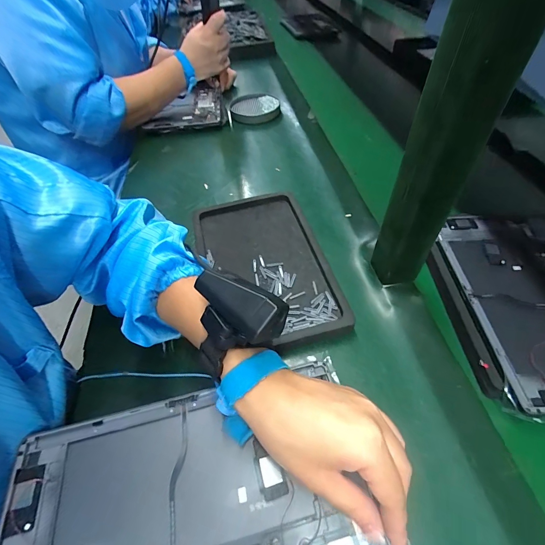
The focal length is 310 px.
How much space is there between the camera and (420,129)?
0.28 metres

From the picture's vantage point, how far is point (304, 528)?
0.21m

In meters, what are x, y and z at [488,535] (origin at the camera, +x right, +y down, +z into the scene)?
(0.161, 0.196, 0.231)

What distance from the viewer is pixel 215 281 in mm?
227

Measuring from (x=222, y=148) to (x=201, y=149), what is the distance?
40 millimetres

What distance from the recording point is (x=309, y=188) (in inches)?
20.80

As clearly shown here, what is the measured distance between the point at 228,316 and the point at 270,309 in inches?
1.26

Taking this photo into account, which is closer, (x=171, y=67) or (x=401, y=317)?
(x=401, y=317)

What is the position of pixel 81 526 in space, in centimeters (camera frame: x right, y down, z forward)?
(-13.4, 17.8, 22.2)

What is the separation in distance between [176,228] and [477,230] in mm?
387

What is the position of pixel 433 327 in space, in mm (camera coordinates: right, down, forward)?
(178, 61, 343)

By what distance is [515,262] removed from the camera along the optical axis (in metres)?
0.37

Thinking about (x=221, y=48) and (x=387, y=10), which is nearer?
(x=221, y=48)

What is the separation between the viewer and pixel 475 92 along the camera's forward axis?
220 millimetres

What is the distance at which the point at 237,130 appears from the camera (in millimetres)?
652

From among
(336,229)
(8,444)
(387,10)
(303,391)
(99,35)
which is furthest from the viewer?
(387,10)

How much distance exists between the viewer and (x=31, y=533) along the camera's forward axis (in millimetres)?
218

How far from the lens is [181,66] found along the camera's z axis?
2.116ft

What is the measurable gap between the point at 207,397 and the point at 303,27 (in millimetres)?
1232

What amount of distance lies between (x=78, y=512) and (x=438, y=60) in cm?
43.1

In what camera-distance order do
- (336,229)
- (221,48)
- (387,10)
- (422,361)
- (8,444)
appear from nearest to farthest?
1. (8,444)
2. (422,361)
3. (336,229)
4. (221,48)
5. (387,10)

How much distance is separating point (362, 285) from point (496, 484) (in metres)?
0.22

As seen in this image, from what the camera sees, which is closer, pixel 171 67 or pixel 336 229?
pixel 336 229
